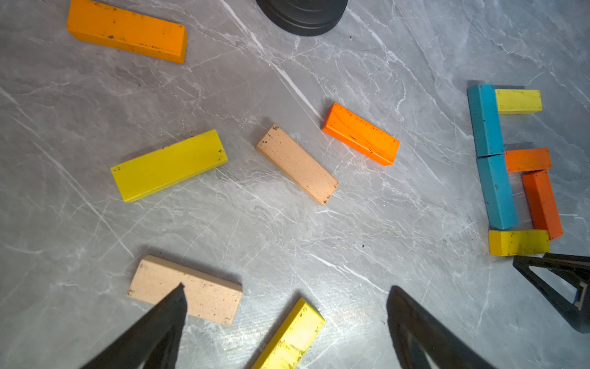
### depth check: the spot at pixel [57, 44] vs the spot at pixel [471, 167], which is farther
spot at pixel [471, 167]

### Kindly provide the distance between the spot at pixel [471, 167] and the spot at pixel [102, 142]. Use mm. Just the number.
424

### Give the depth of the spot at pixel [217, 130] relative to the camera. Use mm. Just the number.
205

